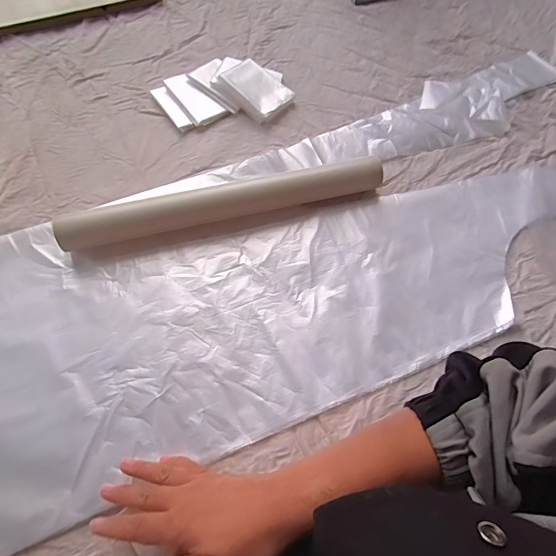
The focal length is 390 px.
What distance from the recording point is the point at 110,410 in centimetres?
36.4

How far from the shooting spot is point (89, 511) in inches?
13.14

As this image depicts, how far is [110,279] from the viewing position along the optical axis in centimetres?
42.0

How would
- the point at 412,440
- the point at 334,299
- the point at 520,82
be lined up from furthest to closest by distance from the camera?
the point at 520,82, the point at 334,299, the point at 412,440

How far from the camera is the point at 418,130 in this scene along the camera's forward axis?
0.51 m

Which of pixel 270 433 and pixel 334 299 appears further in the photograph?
pixel 334 299

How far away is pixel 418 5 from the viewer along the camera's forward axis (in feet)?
2.06

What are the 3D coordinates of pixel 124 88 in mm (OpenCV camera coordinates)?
(-211, -260, 538)

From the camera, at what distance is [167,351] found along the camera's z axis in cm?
39.1

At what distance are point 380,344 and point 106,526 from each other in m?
0.28

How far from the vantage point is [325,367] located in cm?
39.0

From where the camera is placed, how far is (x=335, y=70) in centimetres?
56.6

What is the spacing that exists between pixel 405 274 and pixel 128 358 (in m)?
0.30

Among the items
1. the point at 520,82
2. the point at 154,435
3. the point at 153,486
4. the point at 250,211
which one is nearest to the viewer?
the point at 153,486

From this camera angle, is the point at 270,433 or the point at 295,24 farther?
the point at 295,24

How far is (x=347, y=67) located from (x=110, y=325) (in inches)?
18.74

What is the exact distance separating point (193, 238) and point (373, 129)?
27.2 cm

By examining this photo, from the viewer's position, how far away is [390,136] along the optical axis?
1.667 feet

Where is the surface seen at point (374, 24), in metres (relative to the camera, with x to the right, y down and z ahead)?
(0.149, -0.393, 0.608)

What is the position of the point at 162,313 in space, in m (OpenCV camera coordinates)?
(-0.119, 0.037, 0.406)

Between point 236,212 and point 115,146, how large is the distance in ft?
0.60

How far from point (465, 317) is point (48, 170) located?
51.1 cm

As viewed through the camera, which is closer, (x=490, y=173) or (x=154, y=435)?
(x=154, y=435)
